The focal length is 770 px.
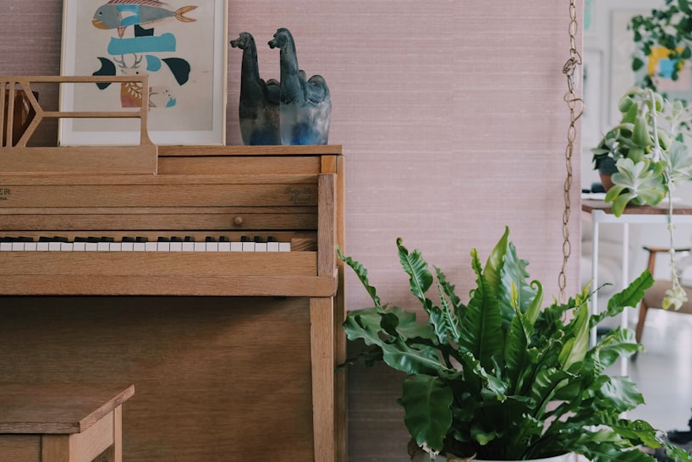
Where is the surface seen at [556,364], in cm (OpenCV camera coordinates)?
(49, 31, 179)

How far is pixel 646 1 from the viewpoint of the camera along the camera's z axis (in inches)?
238

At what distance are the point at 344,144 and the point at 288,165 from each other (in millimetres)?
374

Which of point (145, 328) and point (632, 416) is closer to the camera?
point (145, 328)

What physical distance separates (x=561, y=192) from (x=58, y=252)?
1.33m

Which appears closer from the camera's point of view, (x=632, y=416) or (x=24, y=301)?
(x=24, y=301)

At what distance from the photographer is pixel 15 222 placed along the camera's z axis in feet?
5.77

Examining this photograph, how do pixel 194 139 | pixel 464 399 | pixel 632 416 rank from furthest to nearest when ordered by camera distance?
pixel 632 416
pixel 194 139
pixel 464 399

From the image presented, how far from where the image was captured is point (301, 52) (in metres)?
2.19

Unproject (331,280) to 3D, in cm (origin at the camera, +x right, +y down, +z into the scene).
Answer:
(-3, 10, 155)

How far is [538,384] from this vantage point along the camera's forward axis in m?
1.76

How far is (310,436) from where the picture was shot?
2005mm

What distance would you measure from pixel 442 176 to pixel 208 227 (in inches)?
29.4

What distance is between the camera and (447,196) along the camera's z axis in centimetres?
218

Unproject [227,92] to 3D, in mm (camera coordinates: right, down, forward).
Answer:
(-335, -391, 2193)

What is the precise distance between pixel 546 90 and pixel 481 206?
0.37 metres

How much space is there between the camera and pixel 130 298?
77.4 inches

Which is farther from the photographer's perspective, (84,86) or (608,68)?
(608,68)

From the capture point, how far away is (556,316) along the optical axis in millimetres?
1880

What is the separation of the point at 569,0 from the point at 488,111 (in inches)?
15.1

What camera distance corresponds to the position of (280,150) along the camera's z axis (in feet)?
6.10

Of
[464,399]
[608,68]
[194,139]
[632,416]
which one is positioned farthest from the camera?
[608,68]

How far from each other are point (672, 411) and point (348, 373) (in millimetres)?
1742
